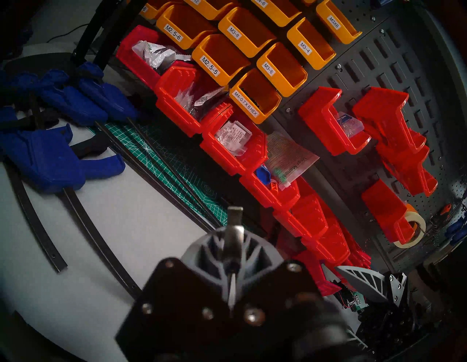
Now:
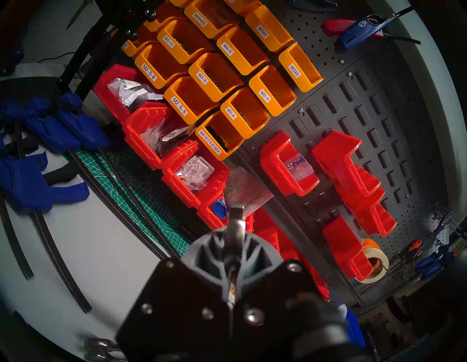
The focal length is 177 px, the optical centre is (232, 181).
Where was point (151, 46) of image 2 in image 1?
[173, 6]
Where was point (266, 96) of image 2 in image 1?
[307, 49]
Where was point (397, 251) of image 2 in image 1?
[429, 216]
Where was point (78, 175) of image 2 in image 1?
[109, 148]
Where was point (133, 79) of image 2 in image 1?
[156, 42]
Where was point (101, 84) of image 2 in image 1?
[124, 48]
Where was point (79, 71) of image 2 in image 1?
[92, 47]
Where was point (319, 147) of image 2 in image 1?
[361, 104]
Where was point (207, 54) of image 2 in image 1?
[237, 8]
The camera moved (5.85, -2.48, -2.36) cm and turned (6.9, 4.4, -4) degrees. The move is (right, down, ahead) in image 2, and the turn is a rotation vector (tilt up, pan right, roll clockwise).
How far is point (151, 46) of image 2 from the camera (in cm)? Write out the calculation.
Match in image 1: (173, 6)
Lens distortion: too large to triangulate
Estimated depth ≈ 33.5 cm
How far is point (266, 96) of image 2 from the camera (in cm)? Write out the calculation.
Match in image 1: (307, 49)
Lens distortion: too large to triangulate
Estimated depth ≈ 34.8 cm
